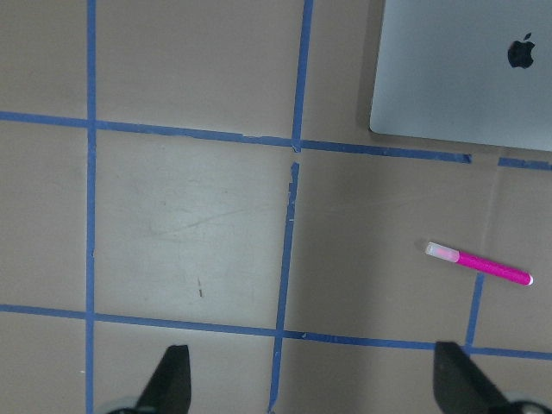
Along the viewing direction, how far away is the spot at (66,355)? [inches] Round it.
21 inches

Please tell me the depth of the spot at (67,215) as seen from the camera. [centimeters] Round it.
49 centimeters

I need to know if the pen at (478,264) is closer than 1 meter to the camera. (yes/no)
yes

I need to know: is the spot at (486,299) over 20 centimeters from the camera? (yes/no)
yes

